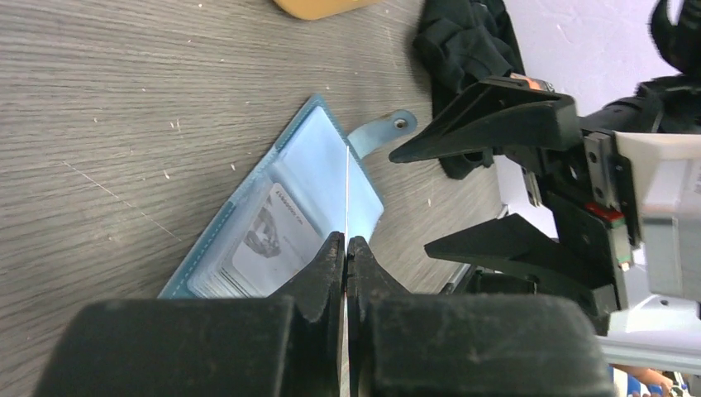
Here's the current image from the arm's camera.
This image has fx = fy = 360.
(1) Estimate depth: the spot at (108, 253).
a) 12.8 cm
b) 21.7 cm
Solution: a)
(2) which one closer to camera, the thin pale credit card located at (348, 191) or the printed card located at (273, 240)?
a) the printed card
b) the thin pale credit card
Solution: a)
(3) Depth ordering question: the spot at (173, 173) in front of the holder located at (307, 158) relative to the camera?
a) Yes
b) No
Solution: a)
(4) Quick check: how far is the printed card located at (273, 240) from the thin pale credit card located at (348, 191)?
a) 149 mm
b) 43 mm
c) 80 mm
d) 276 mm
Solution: c)
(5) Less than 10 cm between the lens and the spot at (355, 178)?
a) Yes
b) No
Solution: b)
